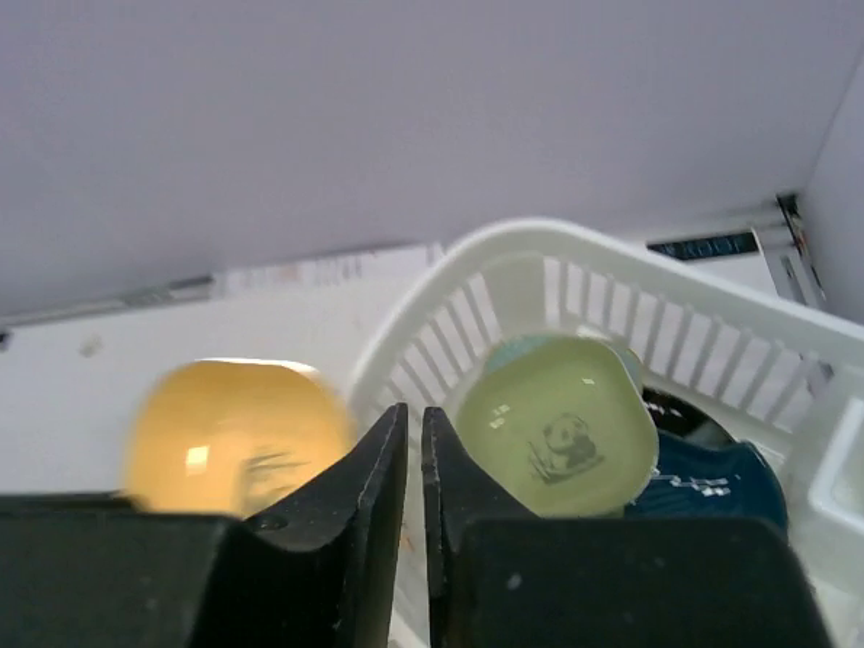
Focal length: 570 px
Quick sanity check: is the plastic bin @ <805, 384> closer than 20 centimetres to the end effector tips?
nope
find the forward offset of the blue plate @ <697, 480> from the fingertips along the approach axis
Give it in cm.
about 12.0 centimetres
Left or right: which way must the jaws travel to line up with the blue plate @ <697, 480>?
right
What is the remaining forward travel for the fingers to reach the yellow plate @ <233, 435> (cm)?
about 8.5 centimetres
